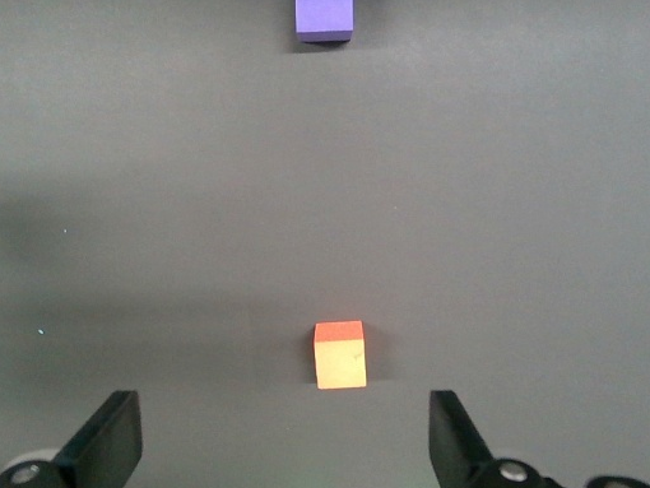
Pixel (235, 367) appears at a camera distance of 26.7 inches.
The depth of pixel (639, 472) is 27.7 inches.
From the viewpoint of this photo, pixel (63, 215) is 25.0 inches away.
The distance between the camera and pixel (440, 194) comes out to 24.5 inches.
The photo places pixel (33, 322) at a depth of 26.3 inches.
The distance from the camera to pixel (293, 344) is 26.3 inches.
